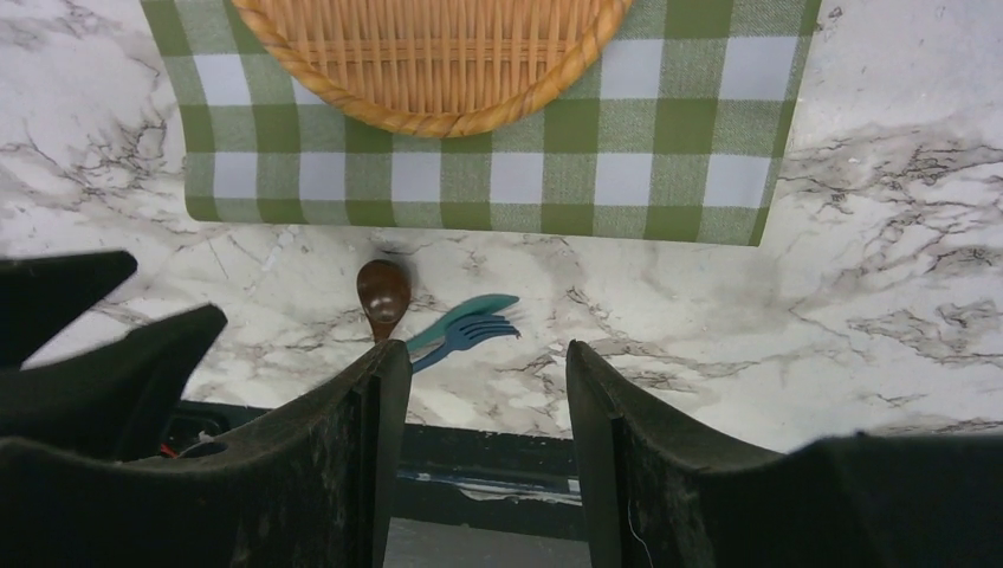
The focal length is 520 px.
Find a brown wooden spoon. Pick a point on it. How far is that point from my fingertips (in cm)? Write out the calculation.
Where the fingertips would meet: pixel (486, 352), depth ≈ 14.9 cm
Brown wooden spoon: pixel (381, 283), depth ≈ 29.2 cm
Forward = object depth − fingertip depth = 29.2 − 14.9 = 14.3 cm
Right of the fingertips ≈ -6.5 cm
Down from the fingertips ≈ -2.1 cm
Distance = √(forward² + right² + down²) = √(14.3² + (-6.5)² + (-2.1)²) = 15.8 cm
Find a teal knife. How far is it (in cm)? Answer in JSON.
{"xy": [485, 304], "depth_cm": 30.9}
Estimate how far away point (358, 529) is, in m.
0.097
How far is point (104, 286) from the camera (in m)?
0.210
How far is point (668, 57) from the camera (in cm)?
21.6
